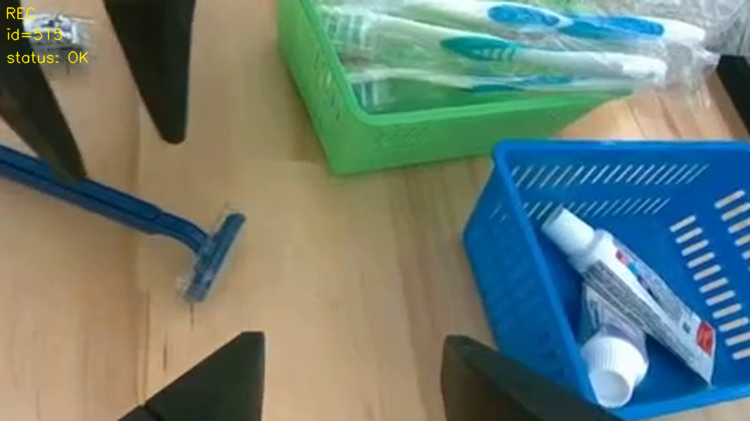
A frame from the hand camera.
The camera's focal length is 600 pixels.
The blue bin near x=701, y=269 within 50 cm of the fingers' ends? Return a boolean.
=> true
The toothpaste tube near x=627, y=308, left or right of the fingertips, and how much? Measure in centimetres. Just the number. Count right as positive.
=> +13.7
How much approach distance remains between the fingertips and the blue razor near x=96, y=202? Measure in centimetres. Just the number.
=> 12.3
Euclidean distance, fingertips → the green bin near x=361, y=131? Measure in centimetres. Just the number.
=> 14.0
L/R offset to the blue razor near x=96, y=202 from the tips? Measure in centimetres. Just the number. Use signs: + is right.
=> -9.2
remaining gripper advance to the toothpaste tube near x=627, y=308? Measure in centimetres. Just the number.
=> 15.4
